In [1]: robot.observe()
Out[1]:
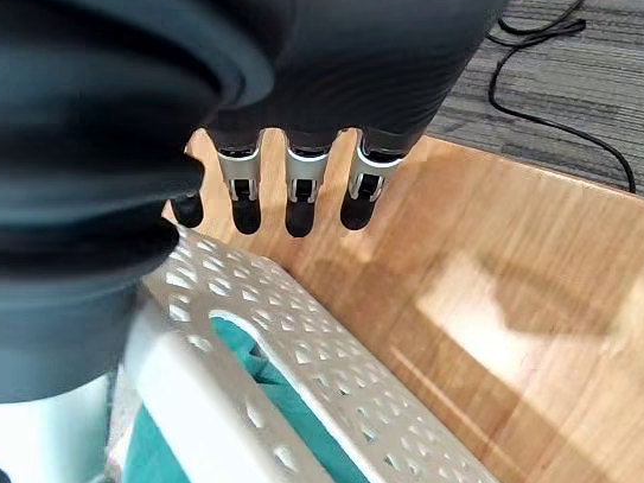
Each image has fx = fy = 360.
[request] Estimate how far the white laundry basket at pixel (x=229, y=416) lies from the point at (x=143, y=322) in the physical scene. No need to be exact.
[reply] approximately 3cm
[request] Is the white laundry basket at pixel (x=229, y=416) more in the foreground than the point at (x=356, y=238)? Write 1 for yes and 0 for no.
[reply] 1
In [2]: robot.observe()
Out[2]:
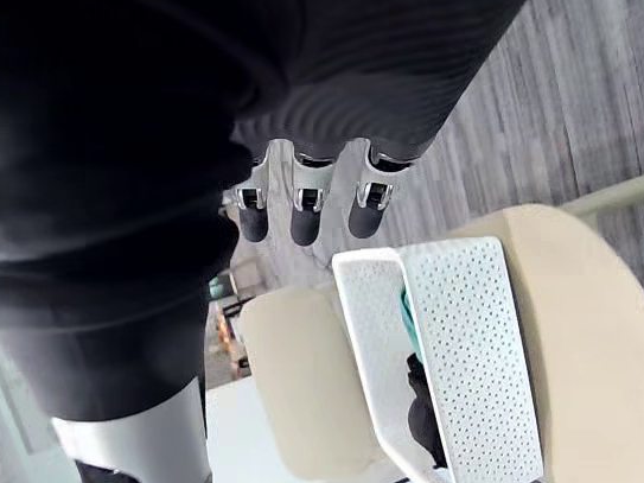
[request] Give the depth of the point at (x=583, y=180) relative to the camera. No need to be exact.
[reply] approximately 75cm
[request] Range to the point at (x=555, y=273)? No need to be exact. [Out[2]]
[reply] approximately 39cm
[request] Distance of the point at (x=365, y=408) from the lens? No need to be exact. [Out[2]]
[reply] approximately 66cm
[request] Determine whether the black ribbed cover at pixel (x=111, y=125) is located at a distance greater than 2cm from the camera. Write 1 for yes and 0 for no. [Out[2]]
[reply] 1
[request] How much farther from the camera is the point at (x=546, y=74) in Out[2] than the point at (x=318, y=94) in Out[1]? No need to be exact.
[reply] 70cm
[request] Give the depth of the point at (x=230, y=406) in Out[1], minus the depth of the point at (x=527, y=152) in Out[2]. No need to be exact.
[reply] -78cm
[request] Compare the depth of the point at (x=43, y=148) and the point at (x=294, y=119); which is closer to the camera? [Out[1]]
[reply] the point at (x=43, y=148)
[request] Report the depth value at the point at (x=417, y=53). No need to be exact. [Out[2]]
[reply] approximately 7cm
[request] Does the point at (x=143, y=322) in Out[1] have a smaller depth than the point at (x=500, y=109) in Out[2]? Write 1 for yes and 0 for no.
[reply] 1
